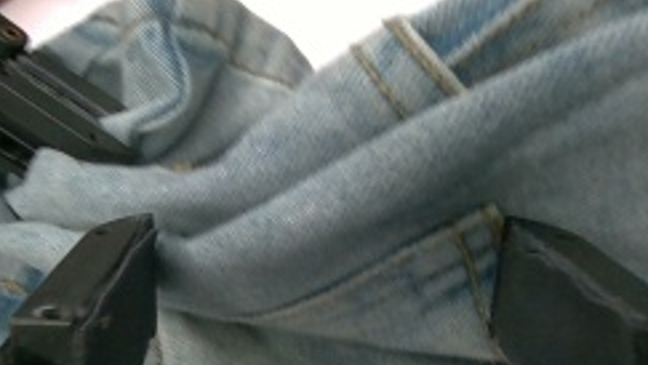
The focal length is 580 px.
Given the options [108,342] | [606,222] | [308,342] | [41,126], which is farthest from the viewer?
[41,126]

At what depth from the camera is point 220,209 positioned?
103 millimetres

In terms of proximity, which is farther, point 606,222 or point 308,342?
point 308,342

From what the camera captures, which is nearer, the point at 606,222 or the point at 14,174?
the point at 606,222

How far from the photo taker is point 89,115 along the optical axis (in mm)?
150

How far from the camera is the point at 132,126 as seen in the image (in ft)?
0.490

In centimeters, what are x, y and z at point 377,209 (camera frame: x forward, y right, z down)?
(8.9, 0.8, 0.4)

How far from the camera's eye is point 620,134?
0.290 feet

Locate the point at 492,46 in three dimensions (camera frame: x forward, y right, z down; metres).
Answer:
(0.089, 0.024, -0.020)

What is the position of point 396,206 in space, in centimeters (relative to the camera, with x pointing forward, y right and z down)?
(9.0, 1.1, 0.4)

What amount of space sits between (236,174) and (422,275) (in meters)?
0.036

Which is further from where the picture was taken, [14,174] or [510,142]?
[14,174]

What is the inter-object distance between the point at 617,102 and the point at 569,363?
37mm

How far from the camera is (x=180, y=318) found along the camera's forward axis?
0.118 metres

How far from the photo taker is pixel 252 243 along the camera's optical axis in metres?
0.093

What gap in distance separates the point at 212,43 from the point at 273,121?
2.74 inches

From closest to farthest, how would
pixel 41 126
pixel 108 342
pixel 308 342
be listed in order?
pixel 108 342
pixel 308 342
pixel 41 126

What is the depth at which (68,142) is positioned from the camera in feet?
0.470

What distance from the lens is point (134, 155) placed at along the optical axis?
0.150 m

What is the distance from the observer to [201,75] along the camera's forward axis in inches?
6.15

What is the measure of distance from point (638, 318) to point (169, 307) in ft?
0.267

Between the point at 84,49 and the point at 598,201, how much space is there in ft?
0.461

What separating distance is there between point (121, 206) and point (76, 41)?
7.2 centimetres
